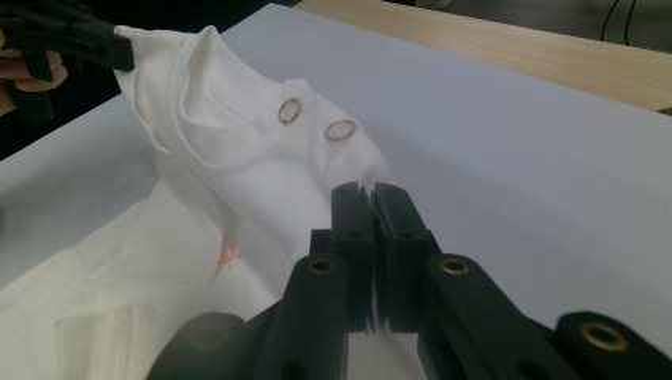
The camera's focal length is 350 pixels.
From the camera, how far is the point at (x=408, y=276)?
approximately 3.1 in
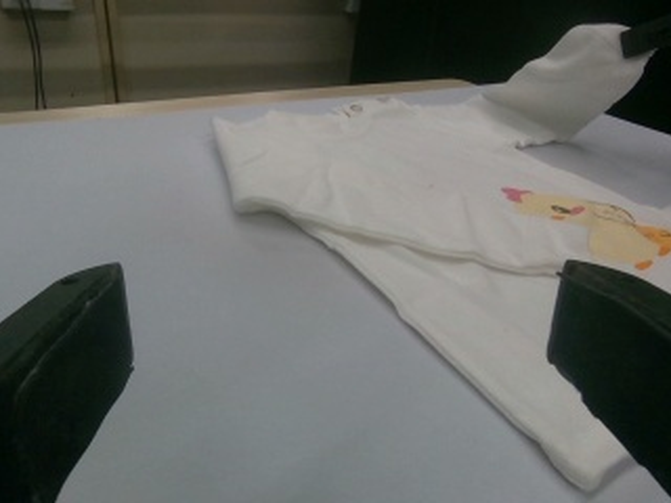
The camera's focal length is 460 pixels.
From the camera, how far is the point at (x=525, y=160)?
approximately 17.0 in
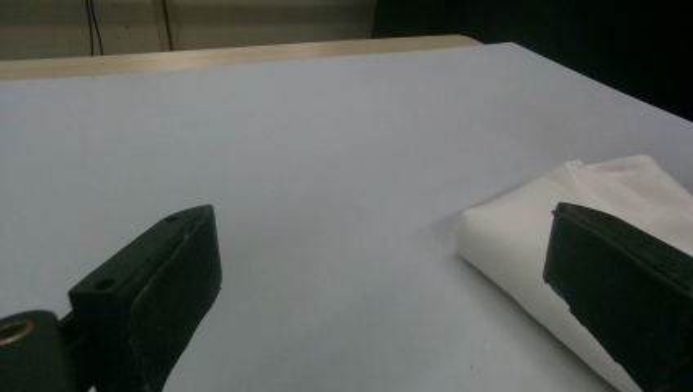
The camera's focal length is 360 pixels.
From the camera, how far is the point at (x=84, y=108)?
approximately 10.4 in
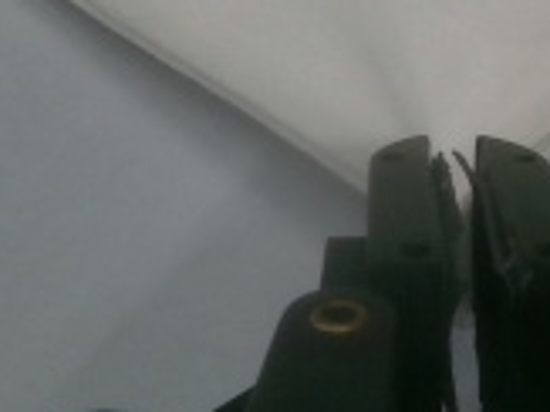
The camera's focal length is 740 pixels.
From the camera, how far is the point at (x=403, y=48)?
approximately 5.3 in
